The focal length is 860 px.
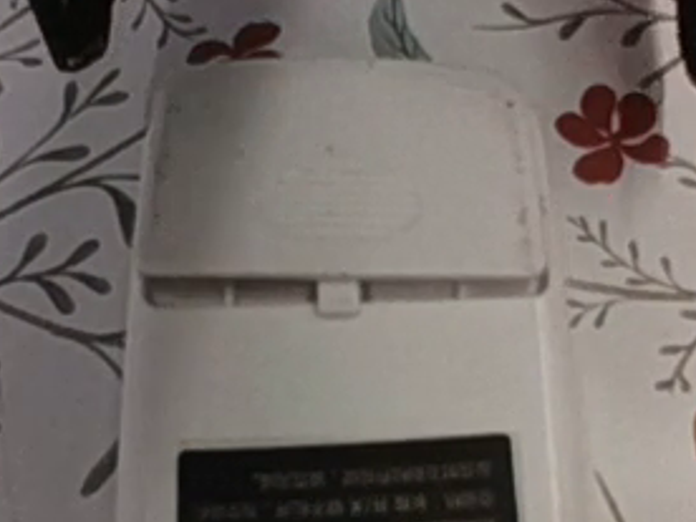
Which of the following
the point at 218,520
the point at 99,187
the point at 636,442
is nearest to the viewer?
the point at 218,520

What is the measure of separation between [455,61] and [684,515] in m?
0.080

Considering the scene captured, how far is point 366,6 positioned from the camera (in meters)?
0.146

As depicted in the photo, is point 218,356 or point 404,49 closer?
point 218,356

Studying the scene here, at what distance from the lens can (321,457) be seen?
0.091m

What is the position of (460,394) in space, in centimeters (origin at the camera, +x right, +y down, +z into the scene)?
(1.2, 1.5, 9.4)

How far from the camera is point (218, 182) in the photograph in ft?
0.341

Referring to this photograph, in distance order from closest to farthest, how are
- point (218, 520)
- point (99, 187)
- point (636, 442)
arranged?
point (218, 520)
point (636, 442)
point (99, 187)

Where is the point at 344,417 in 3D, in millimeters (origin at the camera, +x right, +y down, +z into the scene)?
(0, 17, 93)

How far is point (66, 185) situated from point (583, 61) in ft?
0.287

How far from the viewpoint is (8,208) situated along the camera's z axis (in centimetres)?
13.5

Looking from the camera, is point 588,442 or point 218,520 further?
point 588,442

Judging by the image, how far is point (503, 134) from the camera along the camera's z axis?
0.108 metres

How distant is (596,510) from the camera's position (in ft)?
0.347

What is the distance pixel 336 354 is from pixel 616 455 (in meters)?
0.042

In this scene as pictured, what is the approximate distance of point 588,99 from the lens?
0.134 metres

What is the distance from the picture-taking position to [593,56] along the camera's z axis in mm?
137

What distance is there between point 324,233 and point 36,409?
53 millimetres

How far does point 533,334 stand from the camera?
0.318 ft

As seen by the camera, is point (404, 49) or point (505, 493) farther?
point (404, 49)

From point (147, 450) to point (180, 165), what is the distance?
35mm

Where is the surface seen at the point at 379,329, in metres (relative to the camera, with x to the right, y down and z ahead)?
(0.004, 0.008, 0.097)
